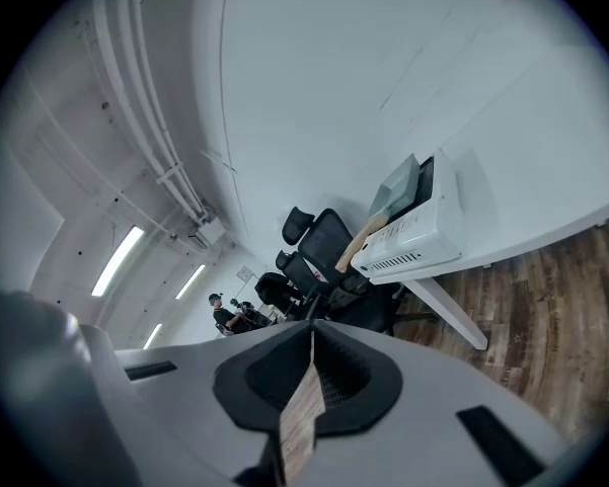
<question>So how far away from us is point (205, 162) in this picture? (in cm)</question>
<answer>193.6 cm</answer>
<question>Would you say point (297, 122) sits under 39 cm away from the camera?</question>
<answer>nope</answer>
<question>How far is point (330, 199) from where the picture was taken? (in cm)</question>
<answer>118.4 cm</answer>
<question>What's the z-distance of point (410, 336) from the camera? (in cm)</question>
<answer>84.4 cm</answer>
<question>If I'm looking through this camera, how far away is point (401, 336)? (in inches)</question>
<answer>35.9 in</answer>
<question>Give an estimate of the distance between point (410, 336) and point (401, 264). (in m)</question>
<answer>0.999 m</answer>
